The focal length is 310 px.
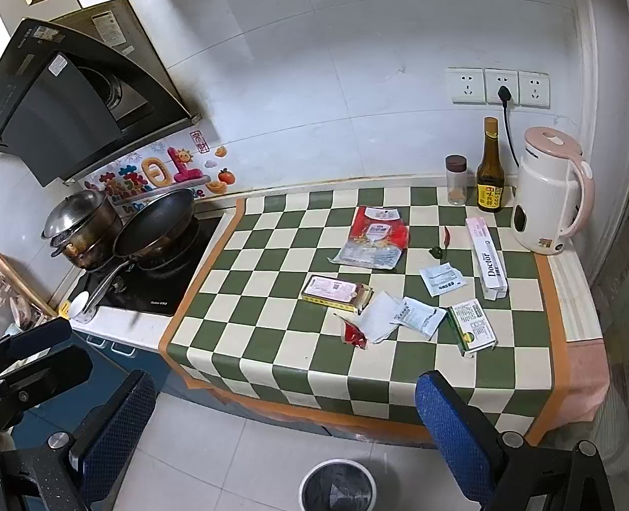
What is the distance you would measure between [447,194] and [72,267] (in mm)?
1478

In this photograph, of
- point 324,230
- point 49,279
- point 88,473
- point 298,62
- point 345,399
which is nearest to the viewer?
point 88,473

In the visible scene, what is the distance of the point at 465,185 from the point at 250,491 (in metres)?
1.360

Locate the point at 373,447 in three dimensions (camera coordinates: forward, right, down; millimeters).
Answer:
(1055, 250, 752)

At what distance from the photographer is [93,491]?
0.051 meters

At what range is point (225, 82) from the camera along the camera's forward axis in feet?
2.350

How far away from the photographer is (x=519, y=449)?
2.42 inches

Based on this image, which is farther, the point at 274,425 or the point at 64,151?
the point at 274,425

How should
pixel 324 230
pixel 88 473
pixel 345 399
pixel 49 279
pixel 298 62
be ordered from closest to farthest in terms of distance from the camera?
pixel 88 473 < pixel 345 399 < pixel 298 62 < pixel 324 230 < pixel 49 279

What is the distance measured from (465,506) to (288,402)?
883 mm

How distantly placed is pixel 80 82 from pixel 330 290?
30.52 inches

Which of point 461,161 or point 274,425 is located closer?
point 461,161

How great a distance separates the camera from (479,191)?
26.55 inches

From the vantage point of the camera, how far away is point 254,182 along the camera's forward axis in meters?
0.961

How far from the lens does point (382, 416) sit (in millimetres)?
561

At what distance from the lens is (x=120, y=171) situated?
1.026 meters

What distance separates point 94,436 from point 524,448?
0.126m

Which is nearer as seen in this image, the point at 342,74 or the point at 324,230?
the point at 342,74

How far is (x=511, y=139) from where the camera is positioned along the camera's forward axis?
0.635 m

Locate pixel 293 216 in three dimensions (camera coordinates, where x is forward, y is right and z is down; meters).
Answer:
(0.890, -0.060, -0.113)

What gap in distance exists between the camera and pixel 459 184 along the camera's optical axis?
0.706 m

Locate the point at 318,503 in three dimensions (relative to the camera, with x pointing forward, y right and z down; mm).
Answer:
(815, 34, 837)

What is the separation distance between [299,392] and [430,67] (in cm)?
76.3
